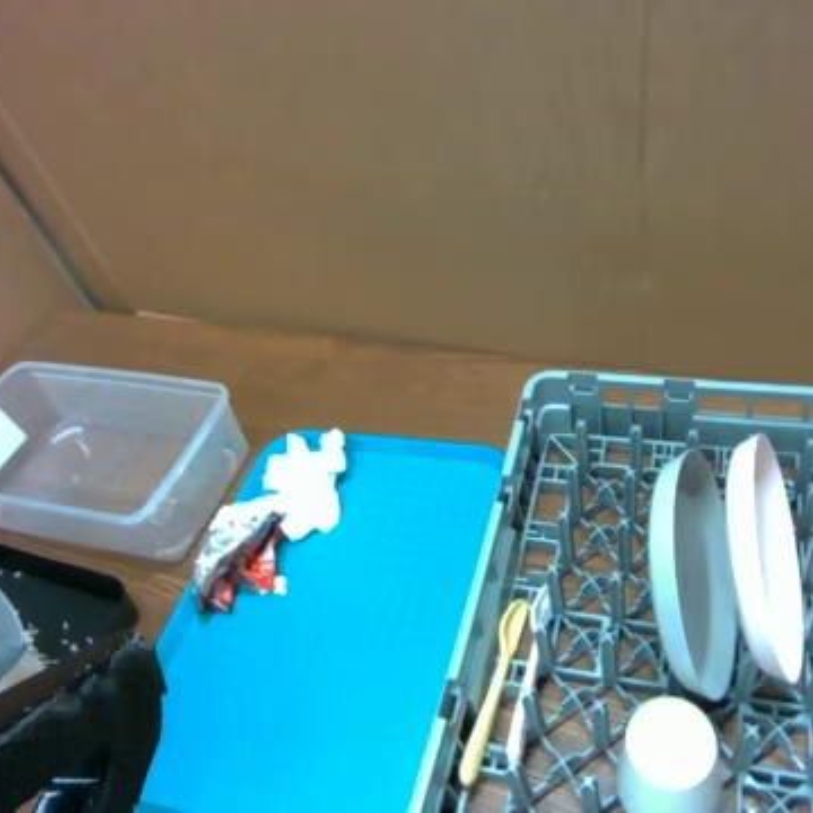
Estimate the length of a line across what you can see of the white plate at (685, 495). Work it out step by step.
True size ≈ 16.5 cm
Opposite edges: (680, 455), (699, 694)
Size in the image = √((699 − 680)² + (694 − 455)²) = 240 px
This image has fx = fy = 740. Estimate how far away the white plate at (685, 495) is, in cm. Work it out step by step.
Distance from the camera = focal length × true size ÷ size in the image = 740 × 16.5 ÷ 240 = 50.9 cm
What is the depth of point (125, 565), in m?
0.778
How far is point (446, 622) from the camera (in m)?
0.682
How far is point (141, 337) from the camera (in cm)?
105.7
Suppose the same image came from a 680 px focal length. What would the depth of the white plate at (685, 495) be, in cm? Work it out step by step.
Distance from the camera = focal length × true size ÷ size in the image = 680 × 16.5 ÷ 240 = 46.8 cm
